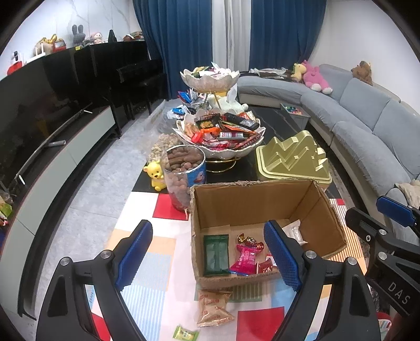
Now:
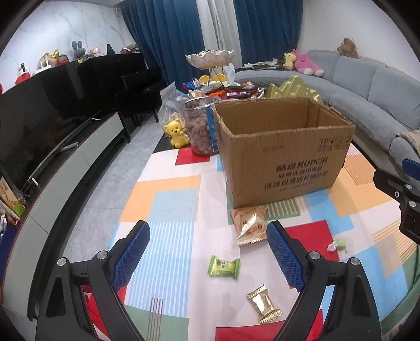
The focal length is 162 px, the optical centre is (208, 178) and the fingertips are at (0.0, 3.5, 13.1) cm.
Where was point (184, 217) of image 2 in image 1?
[156, 285]
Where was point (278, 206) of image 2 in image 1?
[243, 290]
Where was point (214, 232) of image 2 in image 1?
[182, 304]
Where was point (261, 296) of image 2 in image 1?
out of view
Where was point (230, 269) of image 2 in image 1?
[189, 338]
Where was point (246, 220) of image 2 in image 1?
[207, 310]
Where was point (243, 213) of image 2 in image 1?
[207, 301]
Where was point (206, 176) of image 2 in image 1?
[181, 241]
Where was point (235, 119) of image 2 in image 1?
[215, 204]
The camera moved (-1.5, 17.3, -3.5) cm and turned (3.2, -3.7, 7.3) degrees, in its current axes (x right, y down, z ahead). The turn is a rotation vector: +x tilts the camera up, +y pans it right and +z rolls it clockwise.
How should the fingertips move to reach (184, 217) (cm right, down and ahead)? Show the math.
Match in image 1: (156, 285)
Lens distortion: too large to triangulate
Depth by eye ~ 29.6 cm
Right of the camera ~ -4.4 cm
Down from the camera ~ 7.4 cm
From the fingertips = (right, down, depth) - fingertips = (-4.4, 7.4, 29.6) - (0.0, 3.5, 13.1) = (-4.4, 3.9, 16.5) cm
Is that point where the fingertips would close? no
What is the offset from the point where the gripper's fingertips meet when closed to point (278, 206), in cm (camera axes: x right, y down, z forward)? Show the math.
Match in image 1: (243, 290)
Lens distortion: too large to triangulate
Depth by eye ~ 27.7 cm
Right of the camera ~ 13.0 cm
Down from the camera ~ 5.2 cm
From the fingertips = (right, down, depth) - fingertips = (13.0, 5.2, 27.7) - (0.0, 3.5, 13.1) = (13.0, 1.7, 14.6) cm
Is that point where the fingertips would close? no
